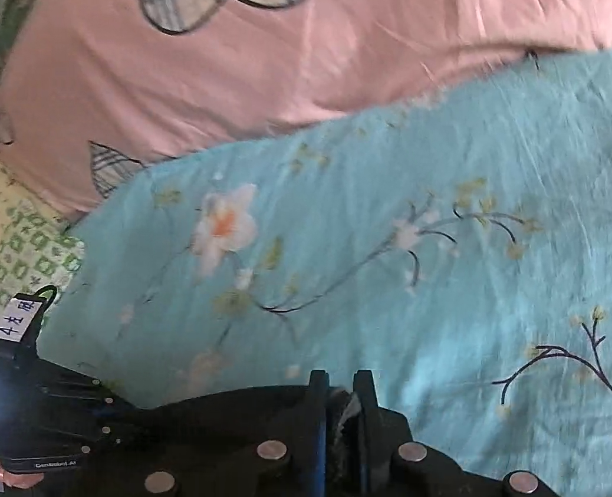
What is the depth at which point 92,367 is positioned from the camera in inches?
14.89

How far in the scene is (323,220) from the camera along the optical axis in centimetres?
28.2

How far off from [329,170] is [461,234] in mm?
152

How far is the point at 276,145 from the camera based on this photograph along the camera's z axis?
1.272 feet

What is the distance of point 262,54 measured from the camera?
0.345m

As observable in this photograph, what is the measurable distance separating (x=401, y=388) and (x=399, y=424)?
8.1 centimetres

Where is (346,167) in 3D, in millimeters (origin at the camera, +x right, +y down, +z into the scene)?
(34, -70, 306)

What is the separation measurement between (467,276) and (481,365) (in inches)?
1.99

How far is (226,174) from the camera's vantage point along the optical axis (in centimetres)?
41.1

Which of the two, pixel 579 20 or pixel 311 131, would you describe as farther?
pixel 311 131

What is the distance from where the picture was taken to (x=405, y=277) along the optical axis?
0.661 ft

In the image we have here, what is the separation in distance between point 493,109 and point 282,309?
22.3 cm

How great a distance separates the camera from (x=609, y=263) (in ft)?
0.431

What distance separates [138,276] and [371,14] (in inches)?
15.72

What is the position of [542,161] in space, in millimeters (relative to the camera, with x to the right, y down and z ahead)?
(150, -60, 194)

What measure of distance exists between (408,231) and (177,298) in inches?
9.79

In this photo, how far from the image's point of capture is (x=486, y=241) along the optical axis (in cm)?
18.4

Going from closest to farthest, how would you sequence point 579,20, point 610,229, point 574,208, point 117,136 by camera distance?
point 610,229 < point 574,208 < point 579,20 < point 117,136

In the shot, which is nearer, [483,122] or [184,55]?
[483,122]

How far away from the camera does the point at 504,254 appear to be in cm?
17.2

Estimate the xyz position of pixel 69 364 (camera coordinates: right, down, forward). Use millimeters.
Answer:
(-346, 155, 424)

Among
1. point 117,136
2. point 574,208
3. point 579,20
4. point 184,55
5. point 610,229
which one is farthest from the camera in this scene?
point 117,136
